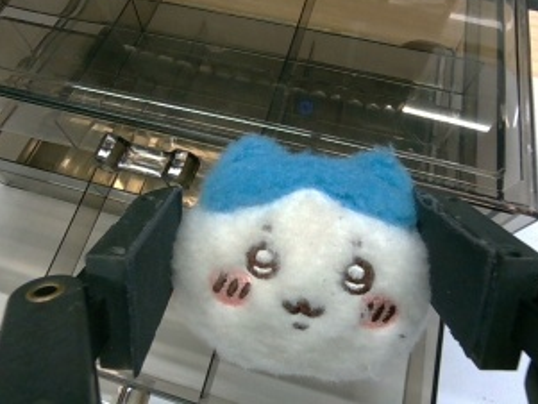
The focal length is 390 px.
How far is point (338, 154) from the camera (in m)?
0.11
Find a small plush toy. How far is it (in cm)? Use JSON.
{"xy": [301, 265], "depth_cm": 6.8}
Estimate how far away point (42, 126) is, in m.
0.14
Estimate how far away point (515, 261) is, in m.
0.06
